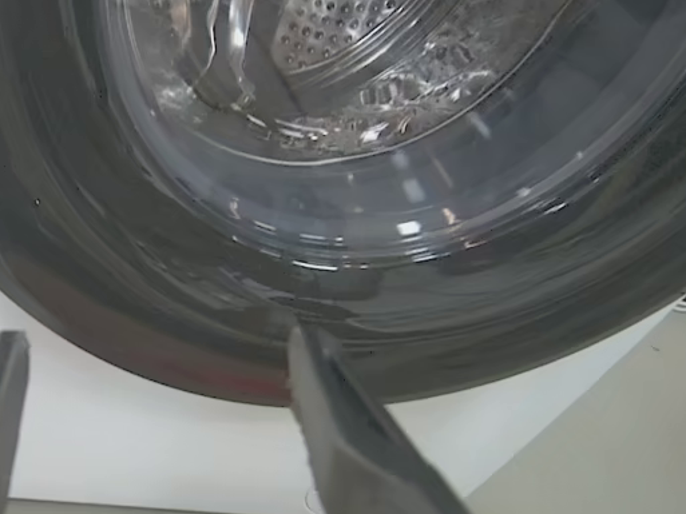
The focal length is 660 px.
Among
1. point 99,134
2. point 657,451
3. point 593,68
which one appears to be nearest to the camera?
point 99,134

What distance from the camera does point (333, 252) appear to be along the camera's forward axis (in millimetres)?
381

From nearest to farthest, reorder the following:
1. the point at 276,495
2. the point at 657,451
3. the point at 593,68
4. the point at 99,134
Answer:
the point at 99,134
the point at 593,68
the point at 276,495
the point at 657,451

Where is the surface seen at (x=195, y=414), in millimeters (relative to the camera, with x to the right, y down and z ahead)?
(-102, 111, 446)

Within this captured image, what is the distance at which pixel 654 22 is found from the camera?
376 mm

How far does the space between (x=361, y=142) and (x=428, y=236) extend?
0.225ft

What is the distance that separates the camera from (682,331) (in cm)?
112.3

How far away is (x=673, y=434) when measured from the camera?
913mm

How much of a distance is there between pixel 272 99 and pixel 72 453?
0.289 metres

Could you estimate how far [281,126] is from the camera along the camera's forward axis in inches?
14.01

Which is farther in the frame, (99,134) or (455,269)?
(455,269)

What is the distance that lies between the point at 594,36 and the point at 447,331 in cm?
17.8

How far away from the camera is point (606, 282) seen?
42.0 cm

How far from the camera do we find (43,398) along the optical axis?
0.385 m

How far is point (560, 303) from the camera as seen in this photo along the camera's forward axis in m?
0.420

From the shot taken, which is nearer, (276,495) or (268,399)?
(268,399)

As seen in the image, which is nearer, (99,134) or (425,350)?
(99,134)

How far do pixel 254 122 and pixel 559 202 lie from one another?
0.181 m

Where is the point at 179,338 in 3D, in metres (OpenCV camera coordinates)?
(-0.089, 0.045, 0.348)

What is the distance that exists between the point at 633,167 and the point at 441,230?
0.103 metres

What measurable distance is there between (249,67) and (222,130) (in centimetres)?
3.4

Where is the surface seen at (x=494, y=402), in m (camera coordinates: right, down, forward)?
(0.112, 0.114, 0.553)

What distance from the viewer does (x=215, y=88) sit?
324 millimetres
